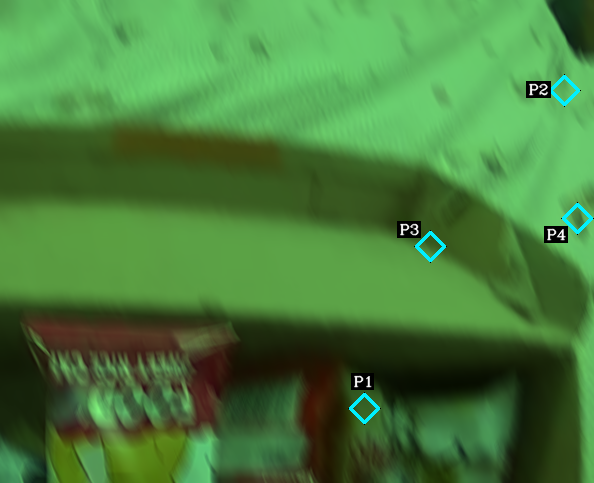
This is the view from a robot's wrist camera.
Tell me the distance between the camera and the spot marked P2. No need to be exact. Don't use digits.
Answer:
Seventy-one centimetres.
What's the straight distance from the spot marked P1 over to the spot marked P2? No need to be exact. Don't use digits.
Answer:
Sixty-seven centimetres.
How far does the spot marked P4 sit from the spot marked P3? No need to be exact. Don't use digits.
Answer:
Twenty-six centimetres.
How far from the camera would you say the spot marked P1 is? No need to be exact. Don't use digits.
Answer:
Twenty-two centimetres.
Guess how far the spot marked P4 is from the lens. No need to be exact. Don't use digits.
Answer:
Fifty-one centimetres.
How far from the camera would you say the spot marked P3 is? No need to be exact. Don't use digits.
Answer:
Thirty-five centimetres.
